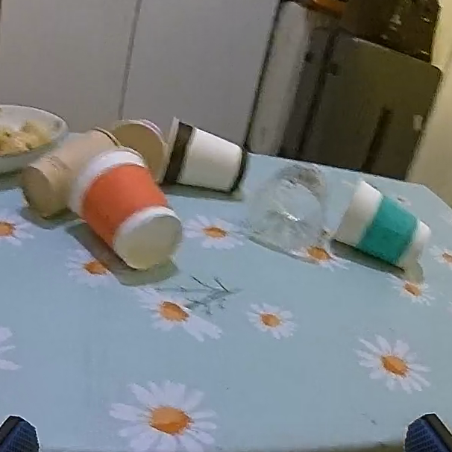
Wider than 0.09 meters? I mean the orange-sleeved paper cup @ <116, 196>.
no
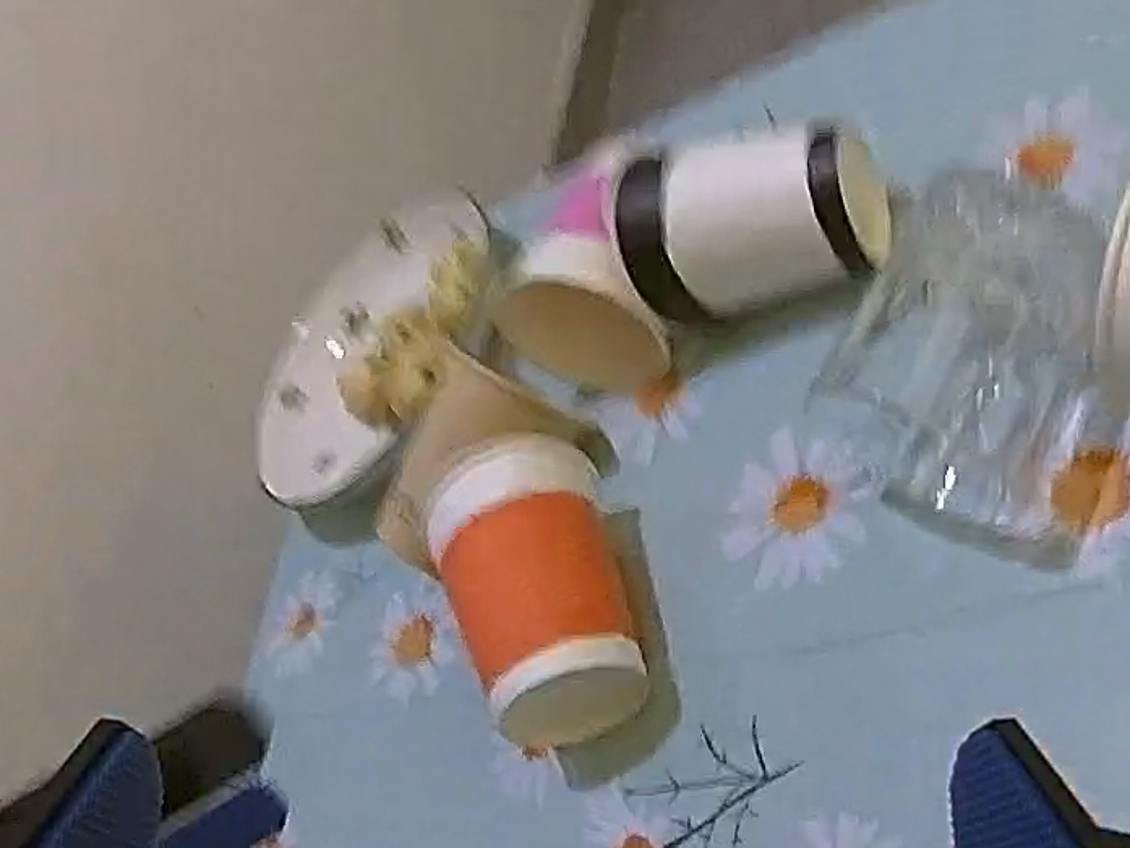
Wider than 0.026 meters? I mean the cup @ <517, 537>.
yes
